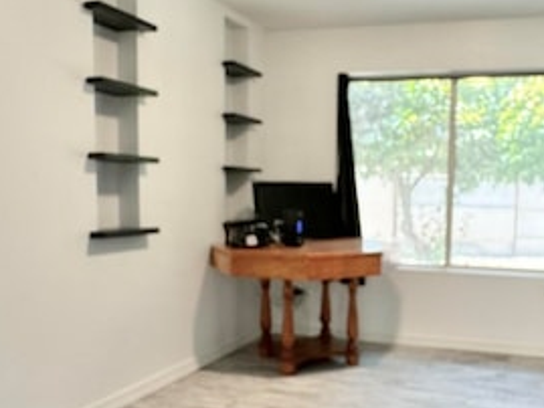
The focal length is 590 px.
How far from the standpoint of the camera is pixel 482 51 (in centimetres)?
390

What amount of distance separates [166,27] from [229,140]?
3.39 feet

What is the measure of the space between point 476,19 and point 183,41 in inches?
75.3

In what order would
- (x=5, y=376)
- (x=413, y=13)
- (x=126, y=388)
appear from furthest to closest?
1. (x=413, y=13)
2. (x=126, y=388)
3. (x=5, y=376)

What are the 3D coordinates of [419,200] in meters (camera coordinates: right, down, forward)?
(1.09, -0.02, 4.21)

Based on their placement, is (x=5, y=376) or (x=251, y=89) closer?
(x=5, y=376)

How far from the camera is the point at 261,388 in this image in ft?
11.0

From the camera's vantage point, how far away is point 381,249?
361cm

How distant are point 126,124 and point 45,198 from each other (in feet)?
2.36

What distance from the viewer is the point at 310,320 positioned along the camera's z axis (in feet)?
14.8

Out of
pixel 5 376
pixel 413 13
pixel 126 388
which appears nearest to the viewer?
pixel 5 376

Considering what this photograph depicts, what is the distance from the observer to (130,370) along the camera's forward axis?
322cm

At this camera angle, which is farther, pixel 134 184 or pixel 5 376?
pixel 134 184

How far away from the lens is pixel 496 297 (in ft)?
12.7

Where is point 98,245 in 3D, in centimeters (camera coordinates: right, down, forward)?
(-79, 21, 301)

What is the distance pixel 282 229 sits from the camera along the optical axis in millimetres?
3862

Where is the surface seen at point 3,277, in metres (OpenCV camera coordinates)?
(-1.02, 0.30, 2.56)

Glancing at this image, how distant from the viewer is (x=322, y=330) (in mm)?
4067

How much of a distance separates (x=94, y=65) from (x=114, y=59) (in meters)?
0.23

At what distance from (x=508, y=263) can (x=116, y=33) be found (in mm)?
2815

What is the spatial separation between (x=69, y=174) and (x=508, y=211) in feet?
9.00

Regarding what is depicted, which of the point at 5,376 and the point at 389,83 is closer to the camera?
the point at 5,376

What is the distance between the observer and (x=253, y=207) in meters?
4.29
